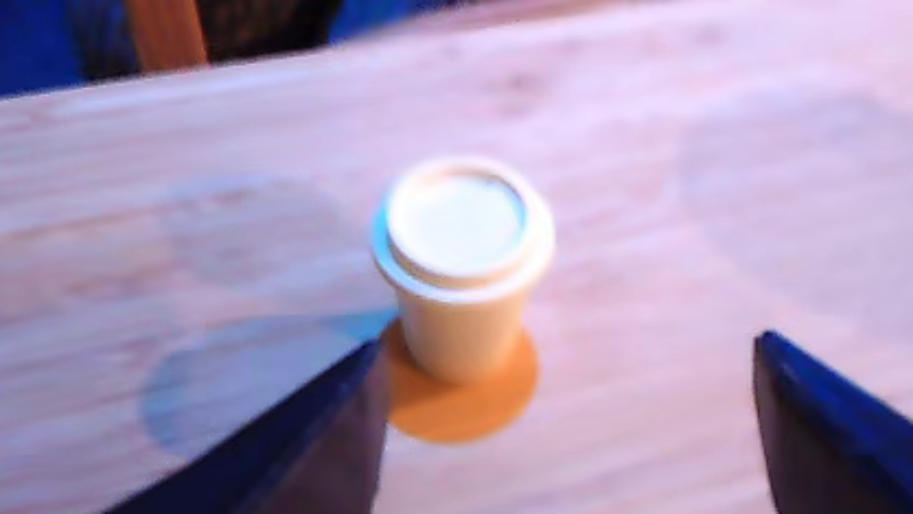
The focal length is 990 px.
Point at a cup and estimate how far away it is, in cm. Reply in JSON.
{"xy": [465, 232], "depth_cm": 19.6}
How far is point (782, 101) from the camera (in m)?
0.298
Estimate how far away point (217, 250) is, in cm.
24.5
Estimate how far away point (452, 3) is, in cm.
58.2
